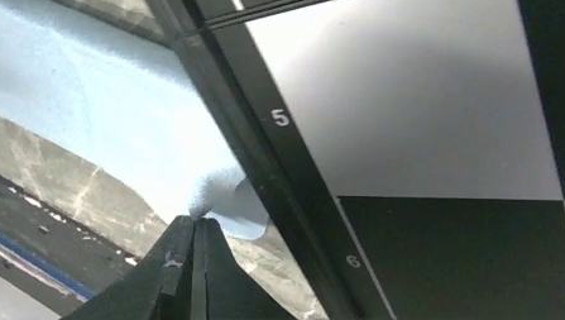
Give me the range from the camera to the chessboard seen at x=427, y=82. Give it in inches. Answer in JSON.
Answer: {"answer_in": 3.0}
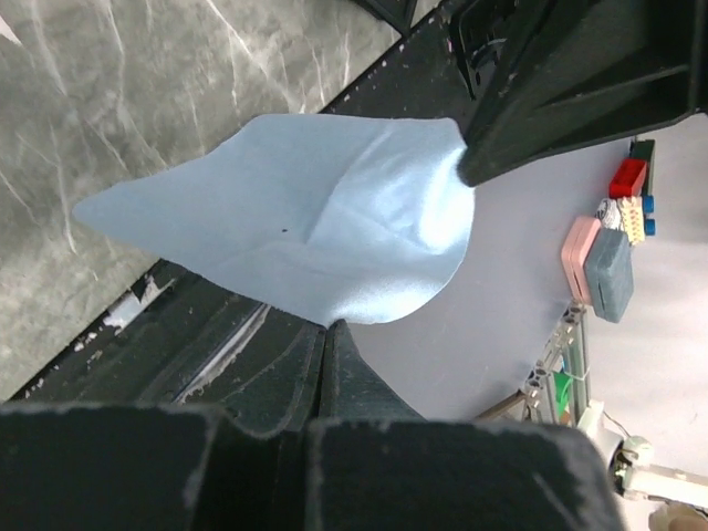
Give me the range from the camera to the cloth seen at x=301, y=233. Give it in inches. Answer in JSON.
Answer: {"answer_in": 7.4}
